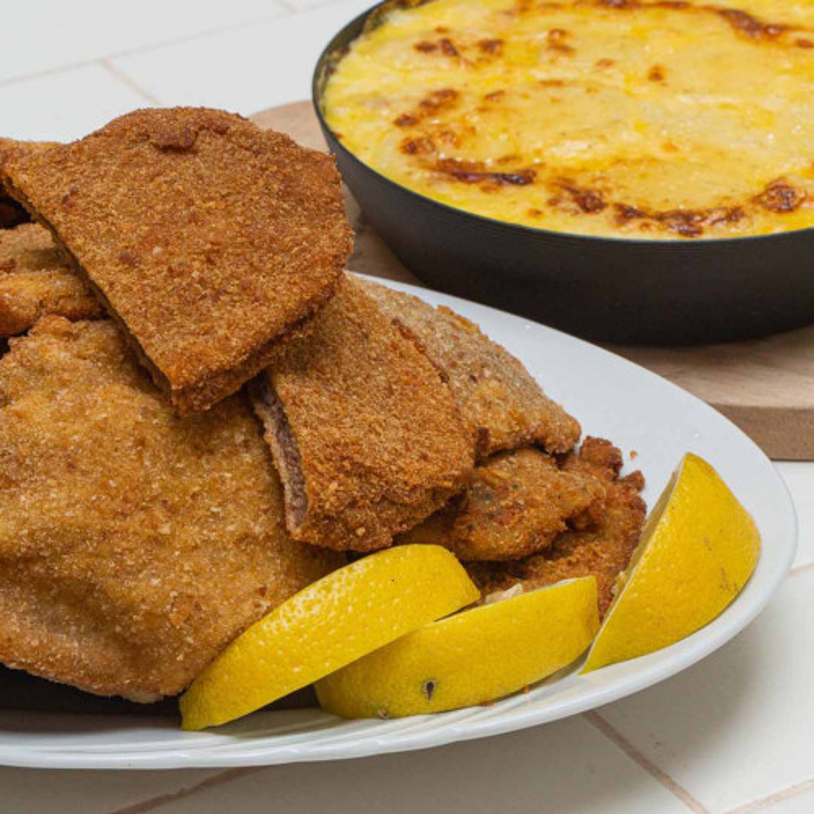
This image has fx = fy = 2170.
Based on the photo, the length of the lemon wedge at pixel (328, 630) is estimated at 7 centimetres.
